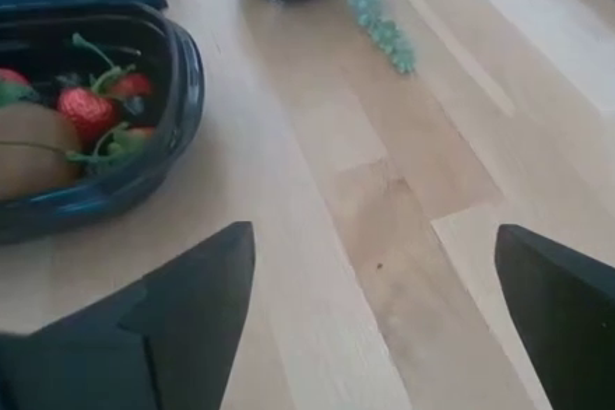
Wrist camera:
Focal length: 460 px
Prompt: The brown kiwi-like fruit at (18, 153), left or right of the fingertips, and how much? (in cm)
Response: left by 16 cm

